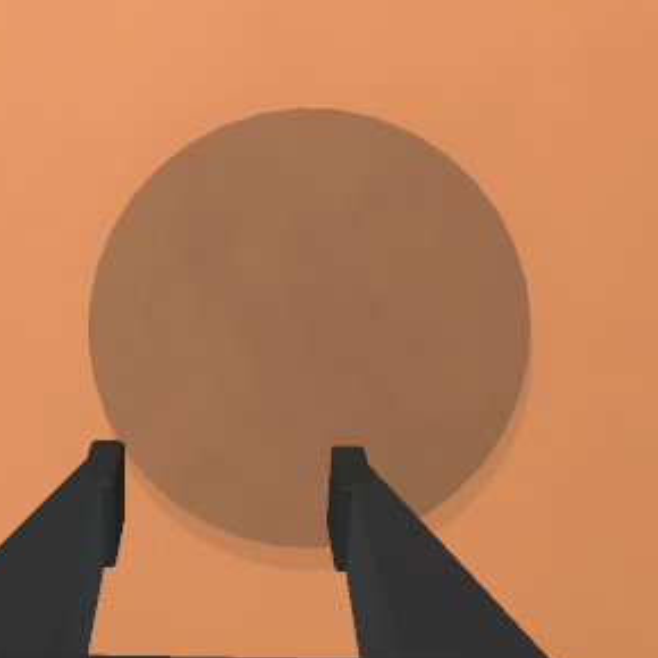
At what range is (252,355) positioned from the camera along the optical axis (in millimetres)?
208

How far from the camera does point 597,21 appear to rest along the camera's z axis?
211 millimetres

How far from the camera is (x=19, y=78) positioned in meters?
0.201

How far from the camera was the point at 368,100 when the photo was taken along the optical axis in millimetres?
208

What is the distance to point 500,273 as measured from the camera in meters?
0.211

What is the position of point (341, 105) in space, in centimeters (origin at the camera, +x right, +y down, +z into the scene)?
(0.3, -4.9, 20.8)

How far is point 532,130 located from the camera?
0.695ft

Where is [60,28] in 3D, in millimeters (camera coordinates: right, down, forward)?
(-59, -66, 201)

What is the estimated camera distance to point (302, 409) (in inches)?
8.27

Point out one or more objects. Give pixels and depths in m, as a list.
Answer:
- coaster [307,321]: 0.208 m

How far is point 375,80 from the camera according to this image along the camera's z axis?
0.208 m
